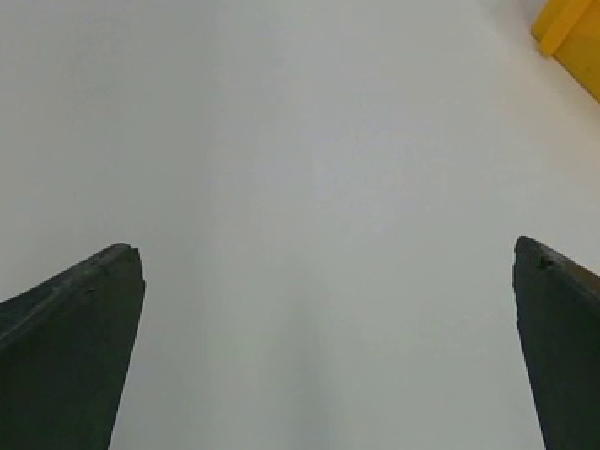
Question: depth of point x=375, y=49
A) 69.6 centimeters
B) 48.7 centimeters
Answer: B

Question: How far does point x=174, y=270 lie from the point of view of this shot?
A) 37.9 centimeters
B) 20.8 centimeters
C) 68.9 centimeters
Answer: A

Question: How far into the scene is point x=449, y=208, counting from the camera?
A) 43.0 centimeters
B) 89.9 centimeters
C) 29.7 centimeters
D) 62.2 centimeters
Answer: A

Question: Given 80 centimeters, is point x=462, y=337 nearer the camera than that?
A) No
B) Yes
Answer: B

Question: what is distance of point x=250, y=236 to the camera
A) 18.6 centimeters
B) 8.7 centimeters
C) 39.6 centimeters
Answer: C

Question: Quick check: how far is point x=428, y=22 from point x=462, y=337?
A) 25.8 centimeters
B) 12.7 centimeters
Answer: A

